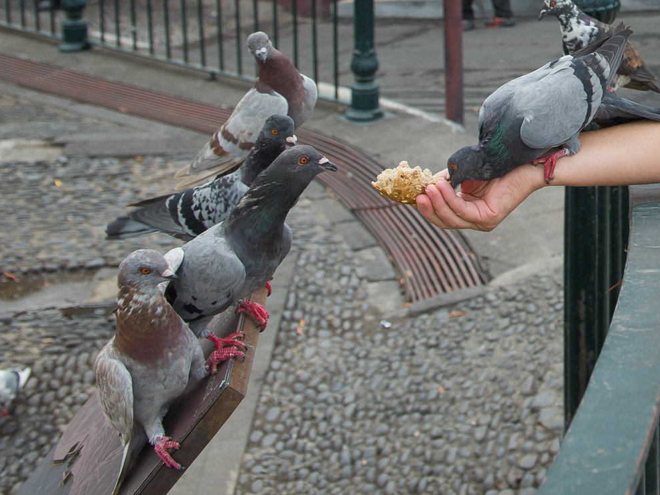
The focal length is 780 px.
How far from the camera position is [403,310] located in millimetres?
4200

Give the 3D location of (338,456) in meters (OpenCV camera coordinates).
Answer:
(0.04, 0.89, 3.31)

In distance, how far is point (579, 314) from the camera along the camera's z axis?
9.05 feet

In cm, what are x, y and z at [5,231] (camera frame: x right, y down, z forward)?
(-203, -10, 486)

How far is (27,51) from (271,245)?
22.2 ft

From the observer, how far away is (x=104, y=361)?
2255 millimetres

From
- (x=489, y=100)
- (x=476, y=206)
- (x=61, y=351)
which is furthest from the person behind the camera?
(x=61, y=351)

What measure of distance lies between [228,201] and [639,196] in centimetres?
169

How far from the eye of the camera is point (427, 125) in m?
6.27

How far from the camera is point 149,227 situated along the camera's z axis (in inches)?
124

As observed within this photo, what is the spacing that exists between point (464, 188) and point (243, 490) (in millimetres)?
1554

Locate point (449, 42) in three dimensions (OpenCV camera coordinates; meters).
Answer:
(0.95, -1.62, 6.16)

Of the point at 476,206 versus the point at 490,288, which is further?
the point at 490,288

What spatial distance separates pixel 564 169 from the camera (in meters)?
1.95

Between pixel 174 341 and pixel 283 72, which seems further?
pixel 283 72

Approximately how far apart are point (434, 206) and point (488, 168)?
35cm

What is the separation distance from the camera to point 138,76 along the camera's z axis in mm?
7623

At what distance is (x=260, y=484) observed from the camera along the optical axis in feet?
10.5

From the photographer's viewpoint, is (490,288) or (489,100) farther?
(490,288)

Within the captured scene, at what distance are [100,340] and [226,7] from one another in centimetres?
860

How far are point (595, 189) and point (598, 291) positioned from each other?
343 mm

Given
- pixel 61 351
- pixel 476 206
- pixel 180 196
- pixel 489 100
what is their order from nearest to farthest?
pixel 476 206, pixel 489 100, pixel 180 196, pixel 61 351

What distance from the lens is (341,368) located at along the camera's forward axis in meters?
3.80
